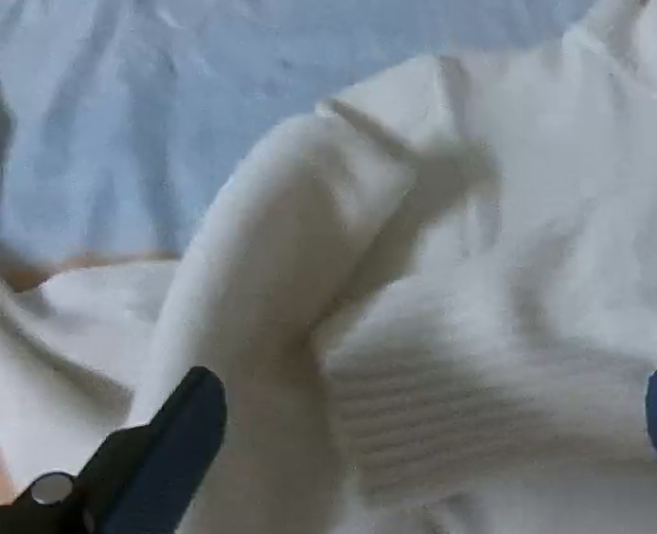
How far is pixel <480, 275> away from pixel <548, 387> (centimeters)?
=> Around 3.9 cm.
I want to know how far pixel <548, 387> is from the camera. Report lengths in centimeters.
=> Depth: 14.2 cm.
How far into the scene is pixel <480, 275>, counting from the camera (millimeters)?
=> Somewhere near 163 mm.
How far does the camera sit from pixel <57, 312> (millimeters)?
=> 193 mm or so.
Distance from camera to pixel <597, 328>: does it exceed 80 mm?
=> Yes.
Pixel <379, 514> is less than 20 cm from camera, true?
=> Yes.
